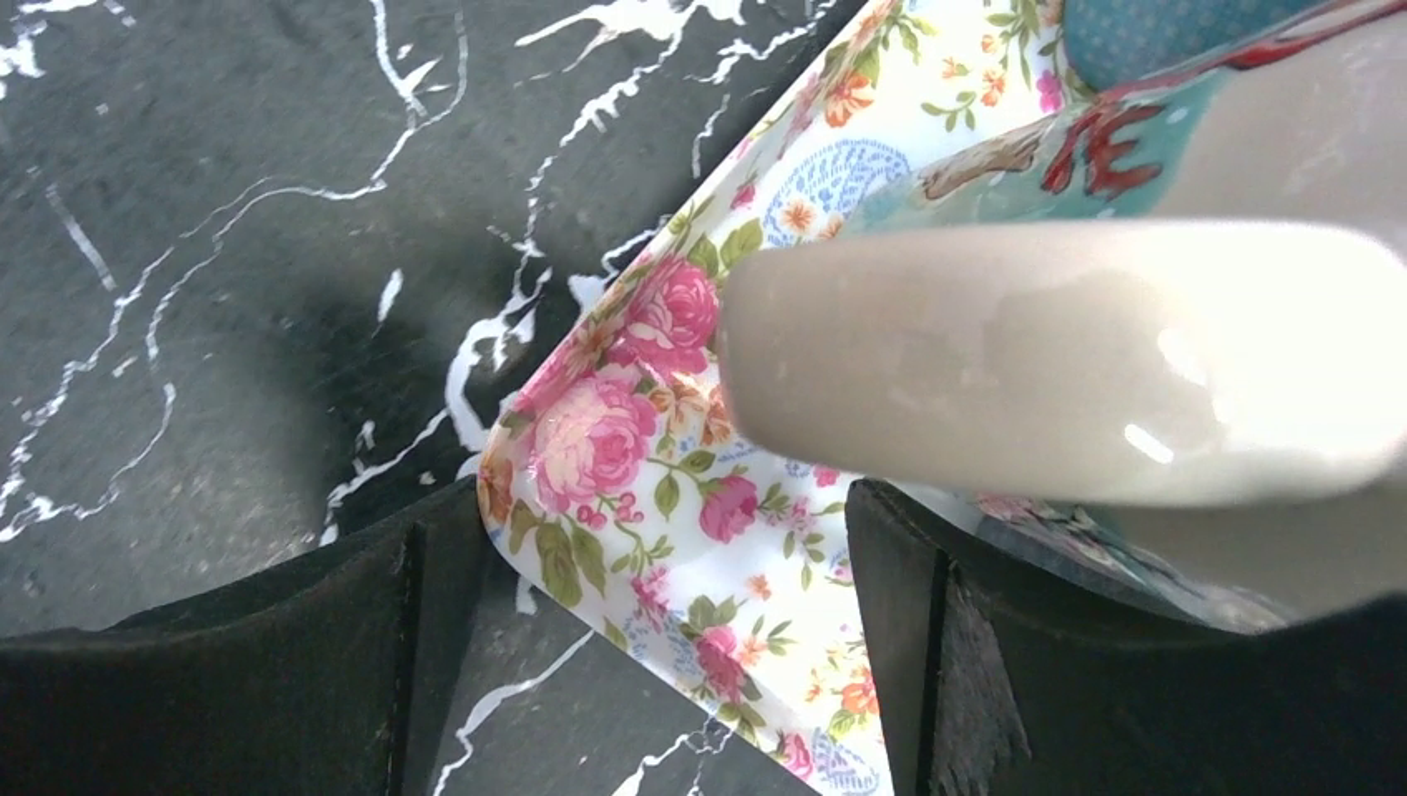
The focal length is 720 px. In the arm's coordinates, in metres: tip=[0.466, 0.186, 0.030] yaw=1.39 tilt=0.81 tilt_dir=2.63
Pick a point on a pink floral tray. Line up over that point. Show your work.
Pink floral tray: pixel (671, 529)
Going straight down, the gripper lands at: (656, 482)
Offset right in the image ≈ 0.003 m
Offset up in the image ≈ -0.011 m
Image right, in the arm's axes = (cos(yaw), sin(yaw)) = (cos(1.39), sin(1.39)) = (0.180, 0.984)
Image up, in the arm's axes = (-sin(yaw), cos(yaw)) = (-0.984, 0.180)
Move = offset right × image right + offset up × image up = 0.003 × (0.180, 0.984) + (-0.011) × (-0.984, 0.180) = (0.011, 0.001) m
New position = tip + move = (0.466, 0.186) + (0.011, 0.001) = (0.477, 0.187) m
Distance to move = √(0.011² + 0.001²) = 0.011 m
Lined up before moving (within 0.02 m)? 0.011 < 0.02, so yes
